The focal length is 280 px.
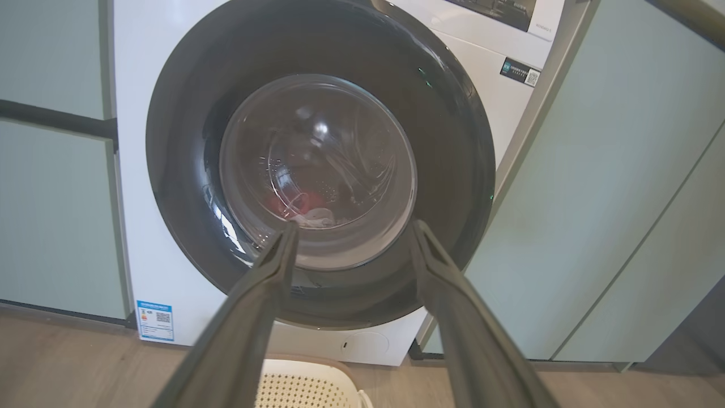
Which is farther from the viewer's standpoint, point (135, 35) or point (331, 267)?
point (331, 267)

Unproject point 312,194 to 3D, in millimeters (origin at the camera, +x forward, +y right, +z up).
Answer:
(487, -84, 1)

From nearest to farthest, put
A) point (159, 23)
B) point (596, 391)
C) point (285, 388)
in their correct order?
1. point (159, 23)
2. point (285, 388)
3. point (596, 391)

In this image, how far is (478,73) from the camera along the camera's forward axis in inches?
16.29

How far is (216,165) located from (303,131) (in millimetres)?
146

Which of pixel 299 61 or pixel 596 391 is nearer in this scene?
pixel 299 61

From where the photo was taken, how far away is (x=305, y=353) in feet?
2.067

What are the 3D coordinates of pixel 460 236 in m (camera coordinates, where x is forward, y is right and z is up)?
(0.400, 0.144, -0.059)

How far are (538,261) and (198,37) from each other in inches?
28.11

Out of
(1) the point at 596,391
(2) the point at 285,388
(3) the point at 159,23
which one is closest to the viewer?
(3) the point at 159,23

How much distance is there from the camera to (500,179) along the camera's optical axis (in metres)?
0.492

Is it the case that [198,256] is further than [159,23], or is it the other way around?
[198,256]

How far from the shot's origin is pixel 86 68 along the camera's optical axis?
1.164ft

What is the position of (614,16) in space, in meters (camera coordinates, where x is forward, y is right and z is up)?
(0.403, 0.390, 0.276)

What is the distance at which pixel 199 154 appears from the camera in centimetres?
41.2

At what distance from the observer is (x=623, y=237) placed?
590mm

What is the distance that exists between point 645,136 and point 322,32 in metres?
0.607

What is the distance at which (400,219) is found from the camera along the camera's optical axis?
469mm

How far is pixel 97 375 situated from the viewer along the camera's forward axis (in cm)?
53.2

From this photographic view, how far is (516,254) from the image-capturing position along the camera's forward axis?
1.868 ft

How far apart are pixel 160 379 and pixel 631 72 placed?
3.468 ft

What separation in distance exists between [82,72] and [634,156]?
91.9 centimetres

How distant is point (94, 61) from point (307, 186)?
1.101 ft
